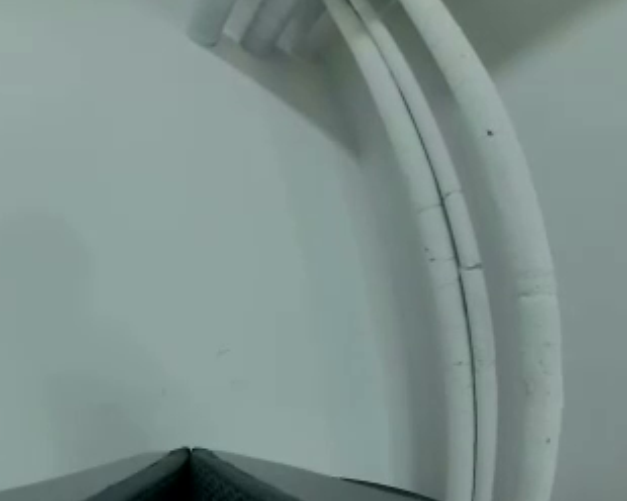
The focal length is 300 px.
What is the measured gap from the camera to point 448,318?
67.3 centimetres

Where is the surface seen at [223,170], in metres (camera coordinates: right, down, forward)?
(-0.220, -0.212, 0.771)

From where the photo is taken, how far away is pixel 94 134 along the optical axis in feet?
1.929

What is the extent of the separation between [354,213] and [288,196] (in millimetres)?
249

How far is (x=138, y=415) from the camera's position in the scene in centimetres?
48.4

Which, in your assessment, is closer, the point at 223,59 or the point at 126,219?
the point at 126,219

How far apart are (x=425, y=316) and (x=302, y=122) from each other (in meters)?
0.704

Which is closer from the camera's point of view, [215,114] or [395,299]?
[215,114]

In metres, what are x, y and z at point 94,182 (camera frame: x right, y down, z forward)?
(-0.465, -0.173, 0.560)

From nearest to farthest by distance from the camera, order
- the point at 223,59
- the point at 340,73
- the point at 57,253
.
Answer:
the point at 57,253, the point at 223,59, the point at 340,73

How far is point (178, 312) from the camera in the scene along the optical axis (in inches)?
23.68

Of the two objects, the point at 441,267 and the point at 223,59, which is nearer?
the point at 441,267

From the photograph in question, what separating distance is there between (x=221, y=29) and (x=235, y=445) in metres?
1.179

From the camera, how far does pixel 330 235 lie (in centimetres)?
93.0

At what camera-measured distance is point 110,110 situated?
2.063ft

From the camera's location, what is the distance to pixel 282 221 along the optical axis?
837 mm

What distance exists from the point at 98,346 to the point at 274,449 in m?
0.483

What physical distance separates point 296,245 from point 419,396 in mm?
620

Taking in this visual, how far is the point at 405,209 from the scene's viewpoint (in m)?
0.995

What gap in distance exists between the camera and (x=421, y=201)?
28.31 inches

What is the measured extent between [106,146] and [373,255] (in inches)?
32.32

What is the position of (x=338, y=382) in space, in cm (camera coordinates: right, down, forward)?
(8.4, 35.4, 81.4)

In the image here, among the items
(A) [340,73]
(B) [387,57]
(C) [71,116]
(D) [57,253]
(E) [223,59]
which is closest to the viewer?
(D) [57,253]
